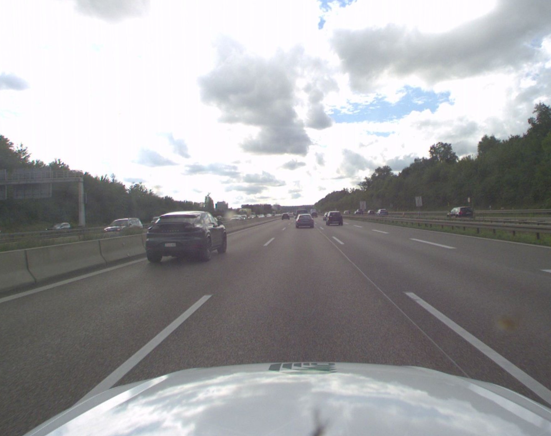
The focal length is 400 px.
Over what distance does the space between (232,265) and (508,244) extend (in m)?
11.0

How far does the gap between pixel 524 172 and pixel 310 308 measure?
52.5 meters

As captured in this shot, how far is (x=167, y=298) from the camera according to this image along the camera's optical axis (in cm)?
752

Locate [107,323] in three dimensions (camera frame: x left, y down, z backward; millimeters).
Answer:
(2334, 1463, -5870)

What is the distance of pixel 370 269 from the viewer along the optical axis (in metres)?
10.1

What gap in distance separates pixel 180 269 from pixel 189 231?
3.52ft

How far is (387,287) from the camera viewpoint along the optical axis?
304 inches

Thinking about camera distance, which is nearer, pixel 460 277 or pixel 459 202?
pixel 460 277

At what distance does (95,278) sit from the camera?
10472 millimetres

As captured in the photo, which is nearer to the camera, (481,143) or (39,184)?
(39,184)

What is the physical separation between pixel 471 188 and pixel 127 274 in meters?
63.5

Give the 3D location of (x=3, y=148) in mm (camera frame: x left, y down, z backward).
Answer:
(47501, -12208, -73671)

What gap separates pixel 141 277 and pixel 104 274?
1.37 m

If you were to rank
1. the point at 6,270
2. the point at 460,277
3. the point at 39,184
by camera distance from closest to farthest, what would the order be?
the point at 460,277, the point at 6,270, the point at 39,184

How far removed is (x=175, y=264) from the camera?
42.4ft

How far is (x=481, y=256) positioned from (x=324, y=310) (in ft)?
26.1

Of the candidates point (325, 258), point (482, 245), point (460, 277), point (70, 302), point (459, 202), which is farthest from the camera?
point (459, 202)

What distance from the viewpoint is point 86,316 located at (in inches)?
253

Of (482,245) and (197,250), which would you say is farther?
(482,245)

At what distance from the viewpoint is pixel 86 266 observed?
12.2 metres

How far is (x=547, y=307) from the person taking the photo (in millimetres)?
5791

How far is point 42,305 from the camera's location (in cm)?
717

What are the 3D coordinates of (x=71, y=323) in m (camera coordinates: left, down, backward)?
(2.86, 1.46, -5.94)
